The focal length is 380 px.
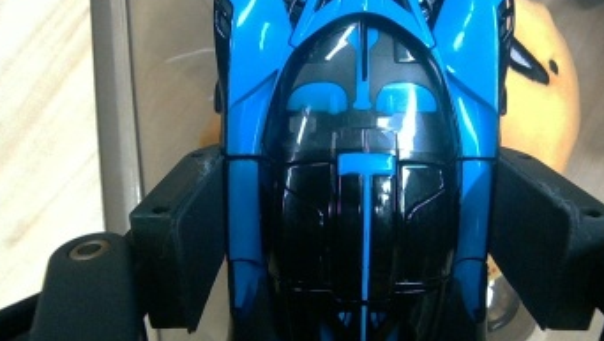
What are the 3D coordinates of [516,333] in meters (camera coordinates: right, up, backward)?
(0.109, -0.083, -0.192)

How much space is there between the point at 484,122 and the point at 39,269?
0.248 m

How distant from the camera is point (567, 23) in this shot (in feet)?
0.696

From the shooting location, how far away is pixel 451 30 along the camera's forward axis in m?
0.080

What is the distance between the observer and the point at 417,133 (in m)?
0.077

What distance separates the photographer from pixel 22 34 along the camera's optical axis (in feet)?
0.828

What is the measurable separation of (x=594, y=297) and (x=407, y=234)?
0.033 m

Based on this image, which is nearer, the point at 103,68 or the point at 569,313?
the point at 569,313

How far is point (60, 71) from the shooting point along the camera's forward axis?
9.64 inches

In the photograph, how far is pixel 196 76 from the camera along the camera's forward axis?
0.233m

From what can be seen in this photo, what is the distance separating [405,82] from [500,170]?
0.095 feet

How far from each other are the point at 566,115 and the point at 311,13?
10.1 cm

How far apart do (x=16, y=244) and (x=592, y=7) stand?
0.363 meters

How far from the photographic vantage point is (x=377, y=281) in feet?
0.248

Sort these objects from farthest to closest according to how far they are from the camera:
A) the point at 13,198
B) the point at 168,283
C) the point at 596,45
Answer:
the point at 13,198
the point at 596,45
the point at 168,283

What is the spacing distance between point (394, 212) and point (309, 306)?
0.084 ft

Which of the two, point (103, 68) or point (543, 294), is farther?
point (103, 68)

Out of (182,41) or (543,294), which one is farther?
(182,41)

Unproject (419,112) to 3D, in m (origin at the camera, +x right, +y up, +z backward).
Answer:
(0.024, 0.012, -0.078)

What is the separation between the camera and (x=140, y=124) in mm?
233

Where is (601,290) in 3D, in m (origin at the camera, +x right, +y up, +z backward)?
(0.051, -0.020, -0.063)

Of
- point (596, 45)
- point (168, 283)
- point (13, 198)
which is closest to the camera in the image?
point (168, 283)

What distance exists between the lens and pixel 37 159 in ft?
0.778
